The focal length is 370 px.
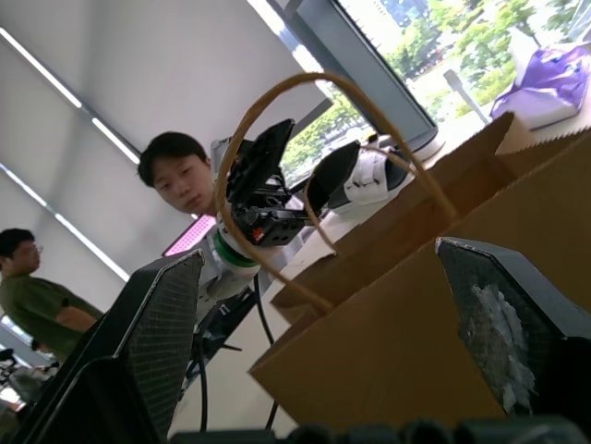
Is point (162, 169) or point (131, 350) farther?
point (162, 169)

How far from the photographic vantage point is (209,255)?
14.75 inches

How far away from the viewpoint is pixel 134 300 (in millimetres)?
71

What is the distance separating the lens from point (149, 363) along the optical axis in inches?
2.66

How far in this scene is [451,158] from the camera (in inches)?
12.77

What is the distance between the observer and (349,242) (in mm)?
328

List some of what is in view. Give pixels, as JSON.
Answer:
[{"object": "handle", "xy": [234, 152]}]

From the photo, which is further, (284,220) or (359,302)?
(284,220)

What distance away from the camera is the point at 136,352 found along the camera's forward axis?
6.3 centimetres

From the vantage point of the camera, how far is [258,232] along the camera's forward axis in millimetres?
330

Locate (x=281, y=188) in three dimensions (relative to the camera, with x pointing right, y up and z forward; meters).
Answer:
(-0.009, 0.033, 0.353)

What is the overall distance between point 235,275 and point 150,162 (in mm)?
654

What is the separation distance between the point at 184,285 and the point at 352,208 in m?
0.679

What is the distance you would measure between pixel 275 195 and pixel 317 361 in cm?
17.2

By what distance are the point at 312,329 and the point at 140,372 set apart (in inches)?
5.85

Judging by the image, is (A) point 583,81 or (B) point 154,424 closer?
(B) point 154,424

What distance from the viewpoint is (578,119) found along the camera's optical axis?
0.427 m

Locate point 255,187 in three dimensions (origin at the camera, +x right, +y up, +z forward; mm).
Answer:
(-31, 31, 318)
